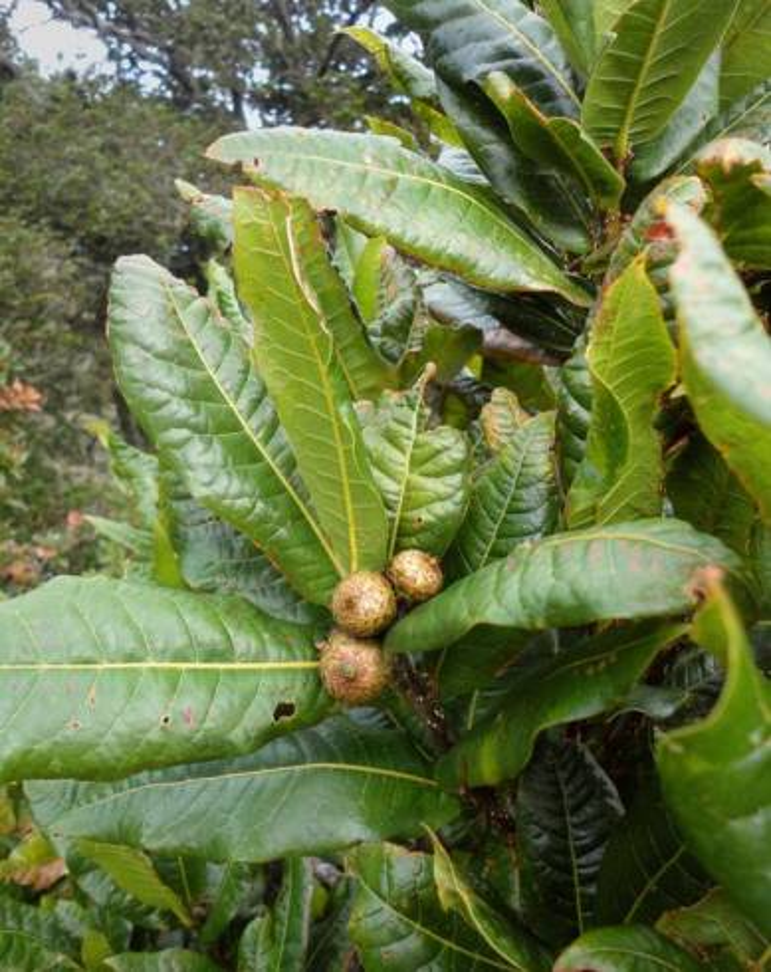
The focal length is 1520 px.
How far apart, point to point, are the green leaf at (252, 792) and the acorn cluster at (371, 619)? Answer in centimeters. Around 6.0 cm
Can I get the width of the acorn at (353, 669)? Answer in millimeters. Around 19 mm
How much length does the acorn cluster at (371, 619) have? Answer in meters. Around 0.041 m
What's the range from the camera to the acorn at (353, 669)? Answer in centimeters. Around 37.0 cm
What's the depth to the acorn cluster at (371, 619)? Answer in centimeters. Around 37.4 cm
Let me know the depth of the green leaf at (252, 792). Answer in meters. Around 0.394 m
